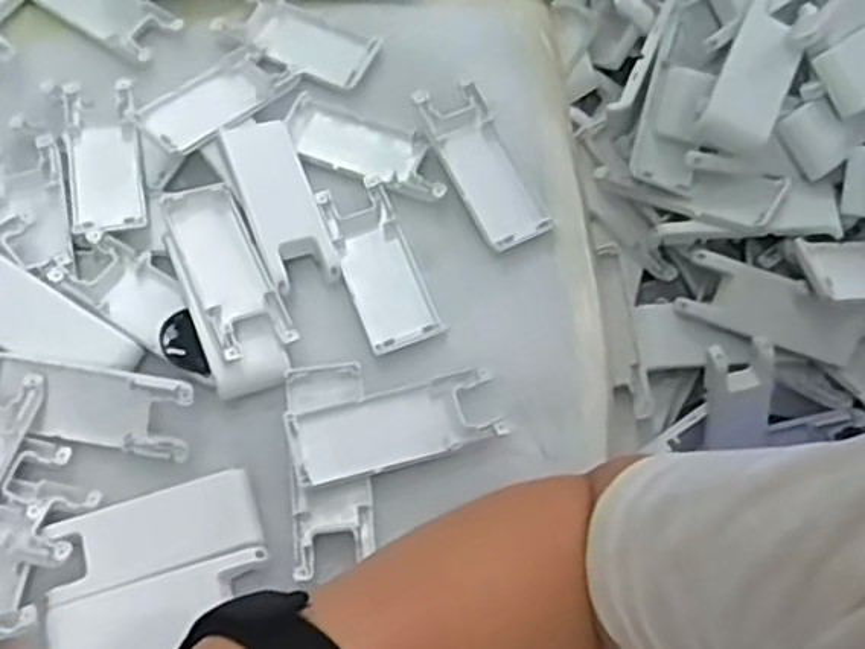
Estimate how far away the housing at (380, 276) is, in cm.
50.8
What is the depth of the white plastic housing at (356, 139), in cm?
54.0
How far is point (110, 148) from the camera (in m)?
0.52
